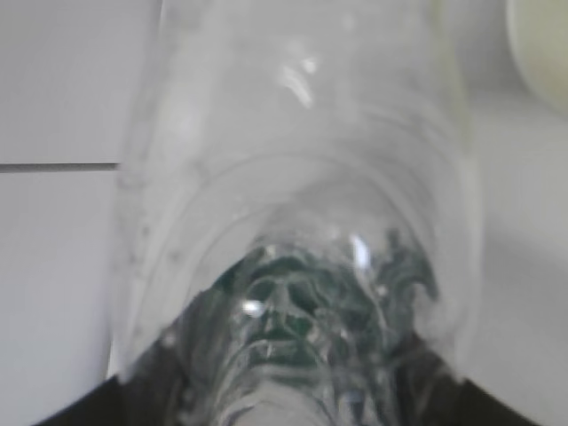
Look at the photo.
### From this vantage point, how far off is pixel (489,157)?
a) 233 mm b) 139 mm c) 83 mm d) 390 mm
a

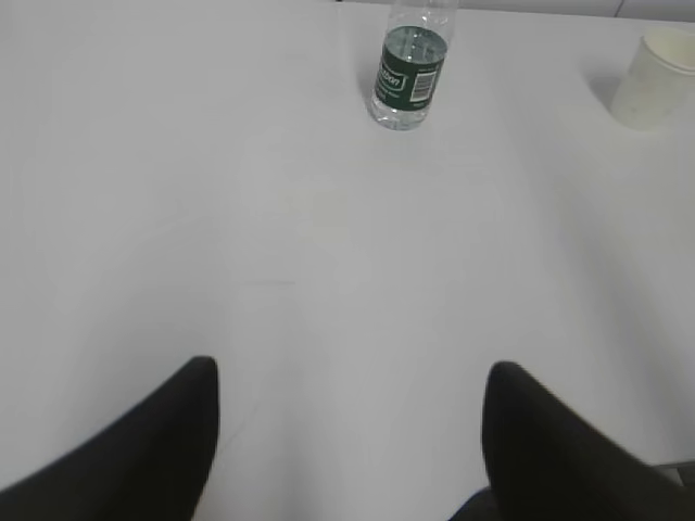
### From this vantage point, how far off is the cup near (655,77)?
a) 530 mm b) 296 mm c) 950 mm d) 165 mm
a

